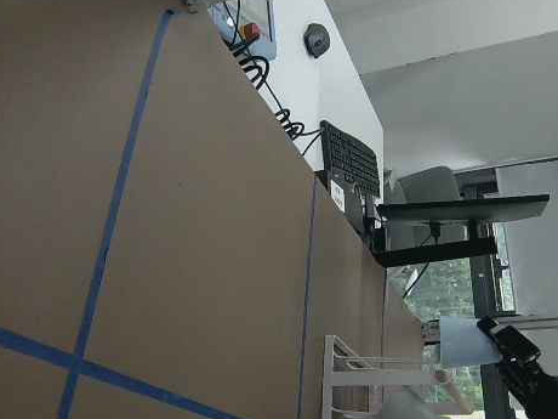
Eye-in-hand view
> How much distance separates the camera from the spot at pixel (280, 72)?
It's roughly 1.10m from the lens.
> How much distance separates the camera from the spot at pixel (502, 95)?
It's roughly 2.53m from the lens.
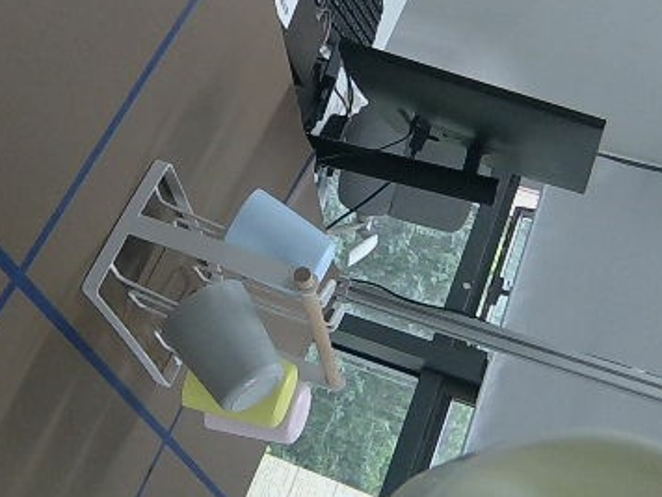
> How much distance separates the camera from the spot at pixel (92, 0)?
It's roughly 0.58m from the lens.
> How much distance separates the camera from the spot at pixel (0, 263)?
It's roughly 0.58m from the lens.
